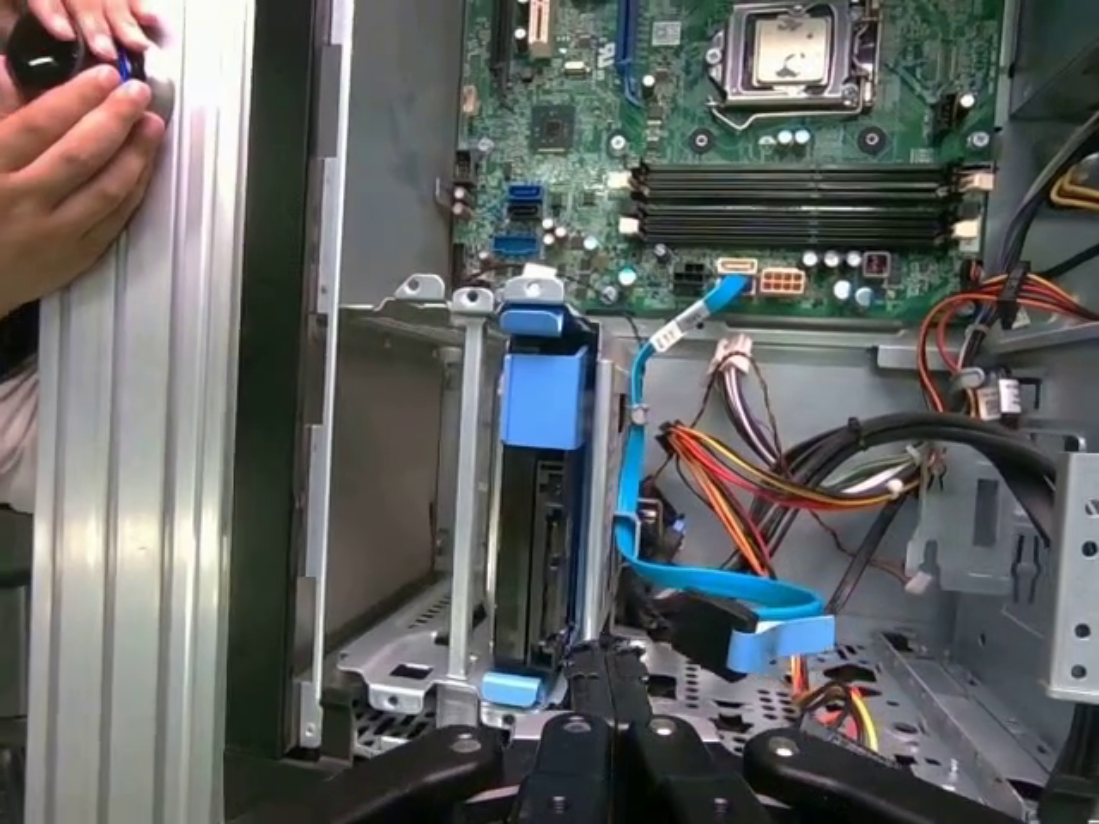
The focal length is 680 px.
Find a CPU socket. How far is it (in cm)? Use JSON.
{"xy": [787, 59], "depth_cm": 30.7}
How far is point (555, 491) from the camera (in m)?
0.199
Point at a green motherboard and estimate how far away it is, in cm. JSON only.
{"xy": [624, 121], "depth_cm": 32.8}
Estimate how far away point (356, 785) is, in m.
0.096
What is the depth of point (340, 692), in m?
0.197
